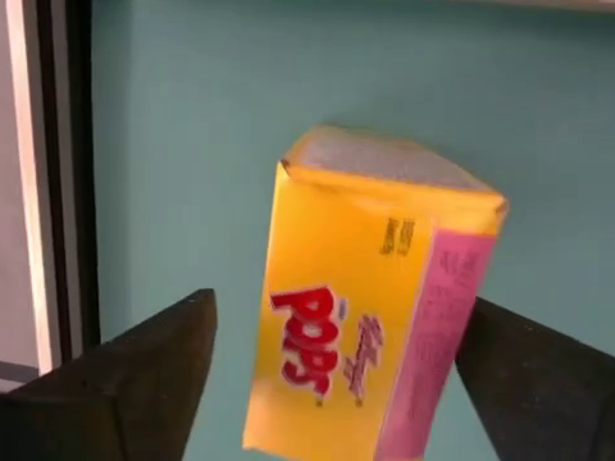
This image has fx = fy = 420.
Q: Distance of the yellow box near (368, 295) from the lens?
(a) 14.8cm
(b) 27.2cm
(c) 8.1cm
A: (c)
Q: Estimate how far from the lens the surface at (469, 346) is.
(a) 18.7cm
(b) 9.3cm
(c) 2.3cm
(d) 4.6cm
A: (b)
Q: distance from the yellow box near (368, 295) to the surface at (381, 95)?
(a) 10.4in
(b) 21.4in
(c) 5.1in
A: (c)
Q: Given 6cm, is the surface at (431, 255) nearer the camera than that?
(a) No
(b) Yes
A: (a)
